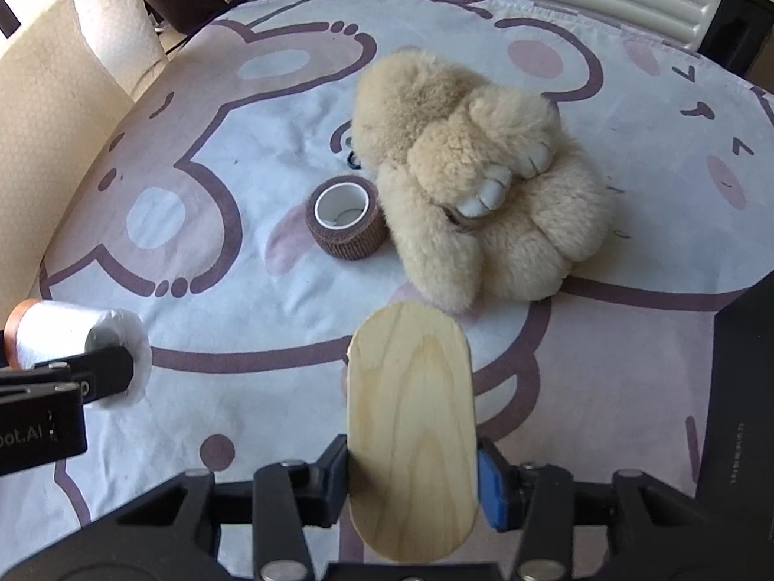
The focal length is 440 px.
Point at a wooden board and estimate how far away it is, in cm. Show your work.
Pixel: (412, 422)
Opposite edges: (348, 434), (475, 431)
Size in pixels = √((475 - 348)² + (434 - 431)²) = 127 px
Real size ≈ 3.7 cm
Distance from the camera = focal length × real size / size in pixels = 440 × 3.7 / 127 = 12.8 cm
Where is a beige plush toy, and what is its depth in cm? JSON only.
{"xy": [490, 200], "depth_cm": 18.1}
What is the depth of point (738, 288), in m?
0.22
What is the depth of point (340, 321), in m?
0.23
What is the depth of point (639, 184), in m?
0.25
